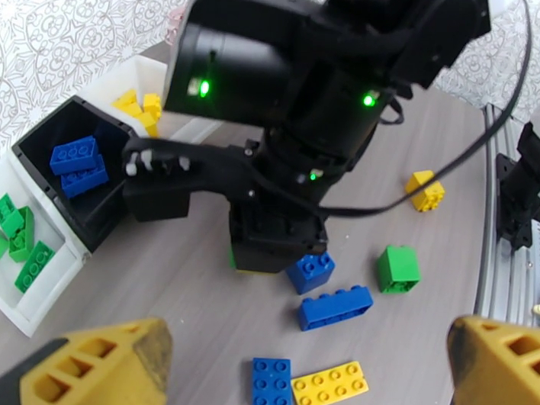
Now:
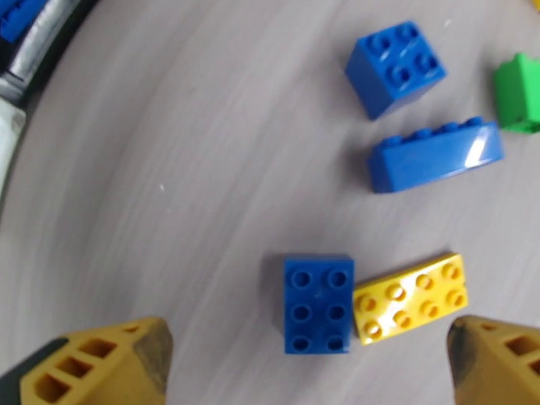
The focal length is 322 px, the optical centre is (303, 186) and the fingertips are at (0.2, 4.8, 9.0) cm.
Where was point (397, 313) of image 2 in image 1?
[320, 392]
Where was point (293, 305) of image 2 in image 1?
[257, 380]
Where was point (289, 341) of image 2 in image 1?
[255, 400]
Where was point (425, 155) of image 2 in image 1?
[326, 304]
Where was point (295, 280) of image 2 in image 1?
[258, 366]
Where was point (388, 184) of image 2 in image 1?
[306, 320]
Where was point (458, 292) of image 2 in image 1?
[359, 381]
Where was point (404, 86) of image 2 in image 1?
[312, 272]
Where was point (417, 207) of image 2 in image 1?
[328, 337]
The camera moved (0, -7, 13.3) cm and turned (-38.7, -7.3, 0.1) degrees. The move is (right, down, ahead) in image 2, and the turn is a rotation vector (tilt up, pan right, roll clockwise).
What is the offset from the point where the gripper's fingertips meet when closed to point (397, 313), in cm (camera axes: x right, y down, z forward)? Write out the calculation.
Match in image 1: (320, 392)
Lens distortion: too large to triangulate
Depth by eye ≈ 15.0 cm
Right of the camera ≈ 4.8 cm
Down from the camera ≈ 6.5 cm
Offset = (right, down, depth) - fingertips = (4.8, 6.5, 15.0) - (0.2, 4.8, 9.0) = (4.6, 1.7, 6.0) cm
Between the fingers? no
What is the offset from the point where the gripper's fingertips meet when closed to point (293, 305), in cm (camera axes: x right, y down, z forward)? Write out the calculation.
Match in image 1: (257, 380)
Lens distortion: too large to triangulate
Depth by eye ≈ 13.8 cm
Right of the camera ≈ -0.5 cm
Down from the camera ≈ 5.4 cm
Offset = (right, down, depth) - fingertips = (-0.5, 5.4, 13.8) - (0.2, 4.8, 9.0) = (-0.7, 0.6, 4.8) cm
Between the fingers? no
